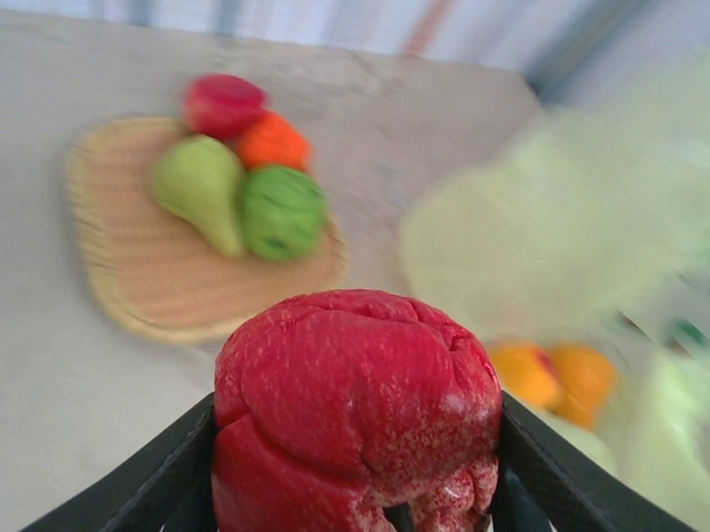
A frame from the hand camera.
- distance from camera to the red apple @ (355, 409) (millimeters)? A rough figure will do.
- ~69 mm
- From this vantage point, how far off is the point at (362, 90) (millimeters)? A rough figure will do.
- ~537 mm
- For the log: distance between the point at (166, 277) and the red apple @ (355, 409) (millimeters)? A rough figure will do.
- ~285 mm
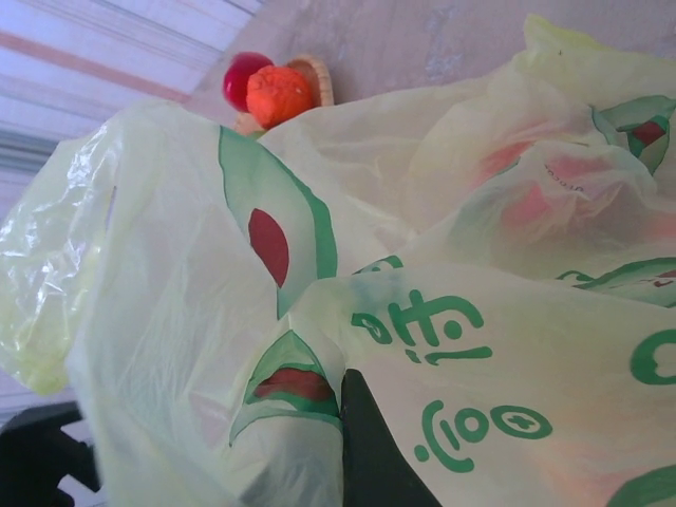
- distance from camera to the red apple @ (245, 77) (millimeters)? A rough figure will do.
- ~386 mm
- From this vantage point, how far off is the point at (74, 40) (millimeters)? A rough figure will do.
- ~556 mm
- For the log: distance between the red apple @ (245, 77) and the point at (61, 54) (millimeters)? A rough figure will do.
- ~377 mm
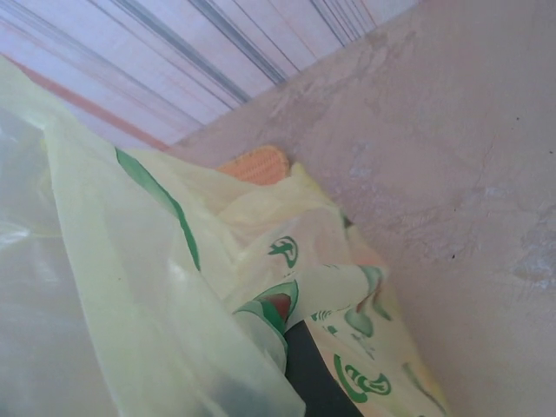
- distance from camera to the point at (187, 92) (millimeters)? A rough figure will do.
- ~644 mm
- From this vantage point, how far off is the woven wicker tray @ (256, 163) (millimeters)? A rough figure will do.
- ~553 mm
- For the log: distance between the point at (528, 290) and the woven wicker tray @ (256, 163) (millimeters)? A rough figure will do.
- ~387 mm
